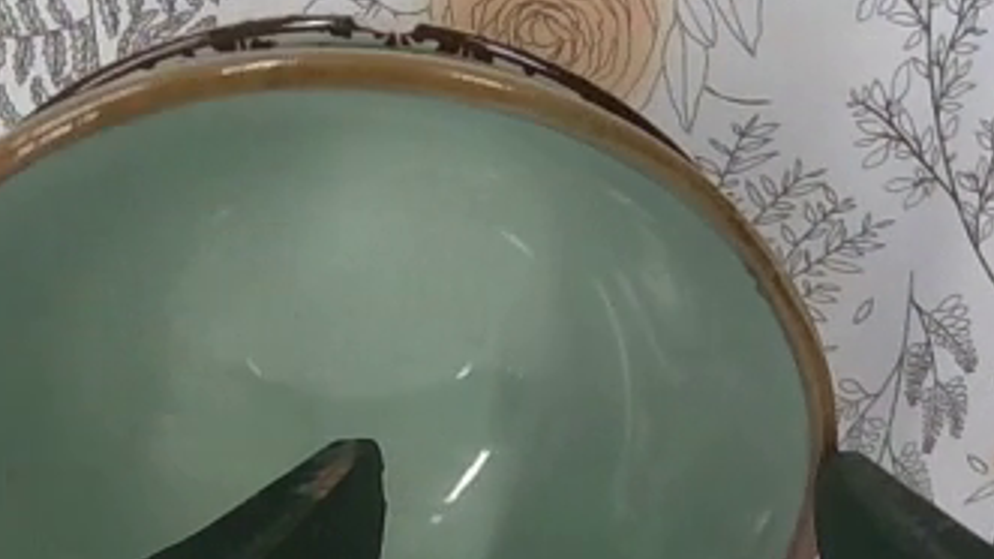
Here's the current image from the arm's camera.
Operator: Given the gripper's current pointing direction, how far ahead of the fingertips is the pale-green-inside bowl seen at (521,392) (inches)?
Robot: Approx. 0.7 inches.
Operator: Estimate the left/right move needed to align the gripper with the pale-green-inside bowl seen at (521,392). (in inches)
Robot: Left 0.4 inches.
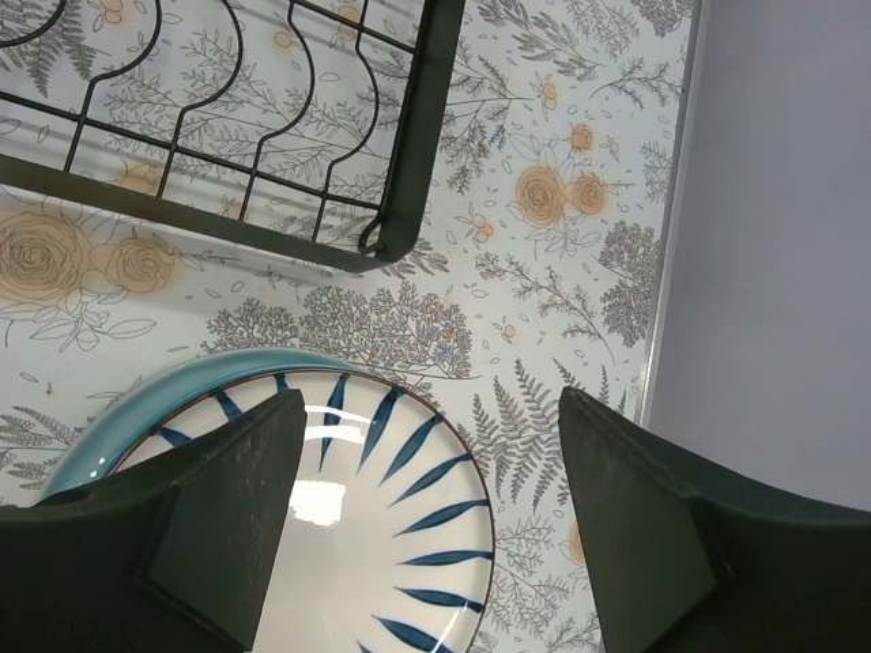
Operator: Estimate the left/right move needed to align the gripper with the striped plate seen at (383,570). (in inches)
Robot: Left 1.0 inches.
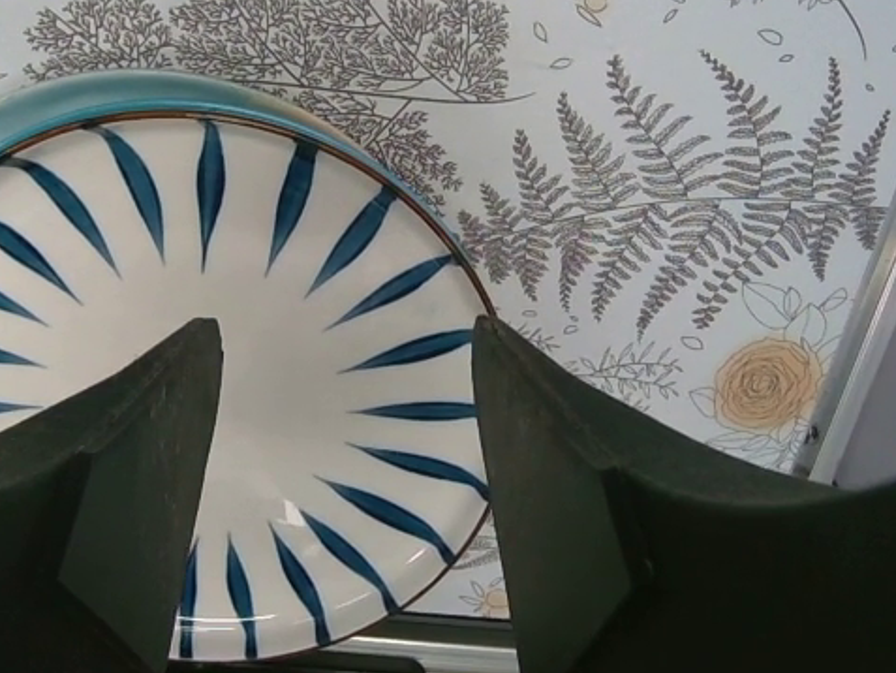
Operator: Estimate the left/right move needed to align the gripper with the plate seen at (132,203). (in inches)
Robot: Left 2.5 inches.
